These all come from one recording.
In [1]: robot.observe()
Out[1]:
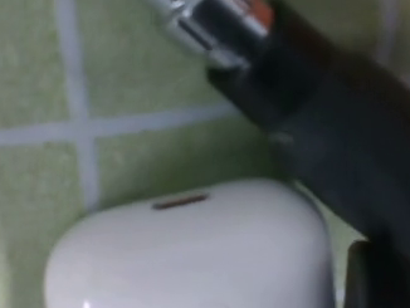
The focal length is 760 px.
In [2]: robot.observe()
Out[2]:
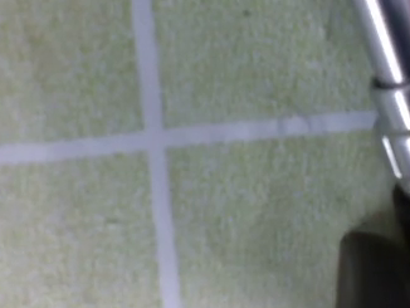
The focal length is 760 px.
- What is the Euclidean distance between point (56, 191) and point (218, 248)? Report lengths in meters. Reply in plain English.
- I'd say 0.026 m.
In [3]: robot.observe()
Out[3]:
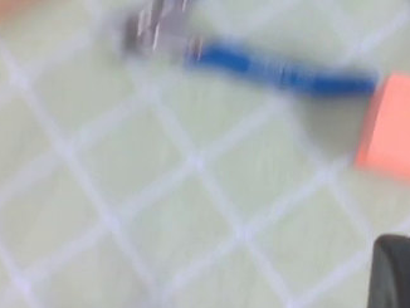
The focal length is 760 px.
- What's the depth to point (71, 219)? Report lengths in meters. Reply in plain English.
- About 0.366 m from the camera.
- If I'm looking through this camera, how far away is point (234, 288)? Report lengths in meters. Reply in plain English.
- Around 0.357 m.
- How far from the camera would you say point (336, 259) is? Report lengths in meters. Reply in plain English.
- That's 0.358 m.
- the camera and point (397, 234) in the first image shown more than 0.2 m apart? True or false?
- false
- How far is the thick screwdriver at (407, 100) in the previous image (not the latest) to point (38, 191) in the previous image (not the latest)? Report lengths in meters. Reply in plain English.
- Estimated: 0.053 m.
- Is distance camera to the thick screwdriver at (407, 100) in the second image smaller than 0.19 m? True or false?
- true
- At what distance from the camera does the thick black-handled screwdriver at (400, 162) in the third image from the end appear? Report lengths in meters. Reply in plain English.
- Close to 0.108 m.
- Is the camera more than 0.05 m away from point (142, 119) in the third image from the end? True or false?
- true
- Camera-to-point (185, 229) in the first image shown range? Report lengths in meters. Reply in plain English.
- Roughly 0.109 m.
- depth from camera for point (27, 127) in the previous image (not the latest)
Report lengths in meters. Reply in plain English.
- It's about 0.107 m away.
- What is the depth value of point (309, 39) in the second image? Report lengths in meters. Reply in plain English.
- Its depth is about 0.106 m.
